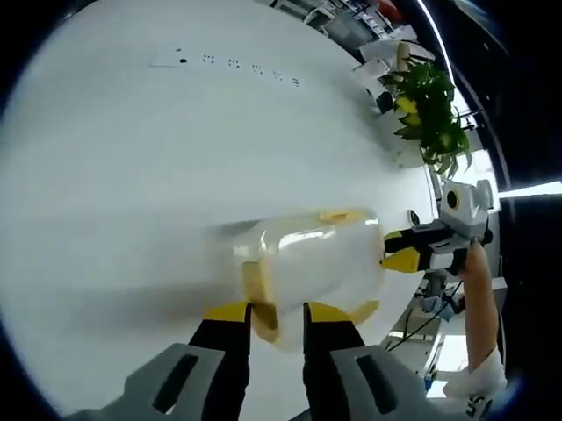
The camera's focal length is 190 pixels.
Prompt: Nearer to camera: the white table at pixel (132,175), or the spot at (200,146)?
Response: The white table at pixel (132,175)

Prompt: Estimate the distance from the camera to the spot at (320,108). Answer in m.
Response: 0.314 metres

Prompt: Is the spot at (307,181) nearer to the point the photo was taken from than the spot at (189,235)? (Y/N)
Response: N

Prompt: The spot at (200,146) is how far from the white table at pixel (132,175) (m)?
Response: 0.079 metres

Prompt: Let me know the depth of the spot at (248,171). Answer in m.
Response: 0.203 metres

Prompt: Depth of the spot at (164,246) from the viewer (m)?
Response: 0.142 metres

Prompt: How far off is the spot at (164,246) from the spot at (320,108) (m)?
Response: 0.349 metres

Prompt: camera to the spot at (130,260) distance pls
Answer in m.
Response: 0.121 metres

